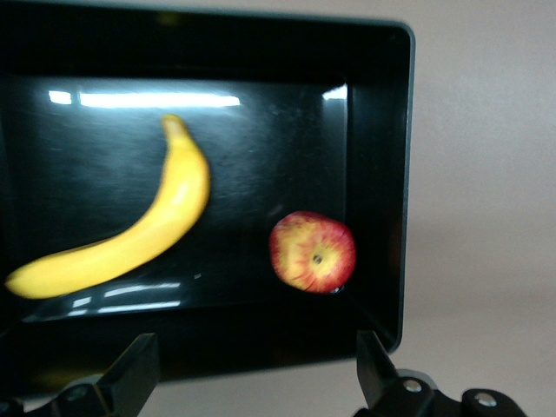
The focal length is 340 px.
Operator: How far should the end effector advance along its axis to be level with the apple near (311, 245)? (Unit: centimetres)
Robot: The apple near (311, 245): 11.7 centimetres.
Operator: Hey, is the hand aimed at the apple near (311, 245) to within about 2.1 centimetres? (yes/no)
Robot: no
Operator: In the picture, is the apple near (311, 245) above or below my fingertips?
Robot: In the picture, the apple near (311, 245) is above the fingertips.
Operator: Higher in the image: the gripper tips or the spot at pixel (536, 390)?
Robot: In the image, the gripper tips appear higher than the spot at pixel (536, 390).
